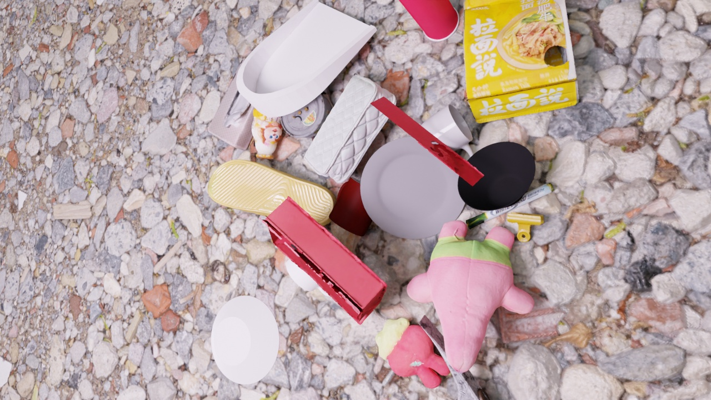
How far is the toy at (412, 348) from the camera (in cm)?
84.2
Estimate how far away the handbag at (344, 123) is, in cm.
93.4
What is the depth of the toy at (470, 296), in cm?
77.0
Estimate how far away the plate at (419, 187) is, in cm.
86.0
